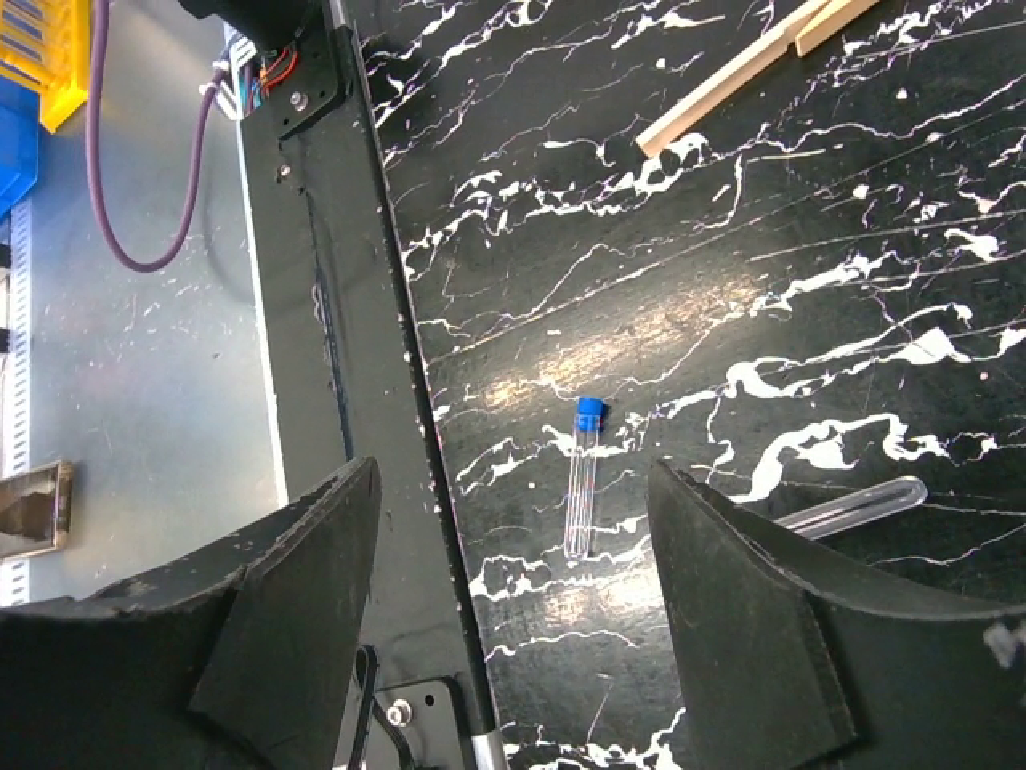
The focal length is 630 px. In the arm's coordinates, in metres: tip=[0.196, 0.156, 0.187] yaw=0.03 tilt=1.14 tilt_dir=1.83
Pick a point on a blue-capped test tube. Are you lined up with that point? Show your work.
Blue-capped test tube: pixel (582, 480)
Going straight down, the gripper lands at: (683, 500)
Offset right in the picture ≈ -0.053 m
Offset up in the picture ≈ 0.013 m
Picture right, in the arm's axes = (cos(yaw), sin(yaw)) = (cos(0.03), sin(0.03)) = (1.000, 0.030)
Picture up, in the arm's axes = (-sin(yaw), cos(yaw)) = (-0.030, 1.000)
Move = offset right · picture right + offset up · picture up = -0.053 · (1.000, 0.030) + 0.013 · (-0.030, 1.000) = (-0.053, 0.011) m
Target = tip + move = (0.196, 0.156) + (-0.053, 0.011) = (0.143, 0.167) m
Length of the move = √((-0.053)² + 0.011²) = 0.054 m
Lined up (within 0.02 m)? 0.054 ≥ 0.02, so no
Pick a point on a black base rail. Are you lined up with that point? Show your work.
Black base rail: pixel (347, 321)
Going straight down, the gripper lands at: (683, 500)
Offset right in the picture ≈ -0.222 m
Offset up in the picture ≈ 0.128 m
Picture right, in the arm's axes = (cos(yaw), sin(yaw)) = (cos(0.03), sin(0.03)) = (1.000, 0.030)
Picture up, in the arm's axes = (-sin(yaw), cos(yaw)) = (-0.030, 1.000)
Move = offset right · picture right + offset up · picture up = -0.222 · (1.000, 0.030) + 0.128 · (-0.030, 1.000) = (-0.226, 0.121) m
Target = tip + move = (0.196, 0.156) + (-0.226, 0.121) = (-0.030, 0.277) m
Length of the move = √((-0.226)² + 0.121²) = 0.256 m
Lined up (within 0.02 m)? 0.256 ≥ 0.02, so no
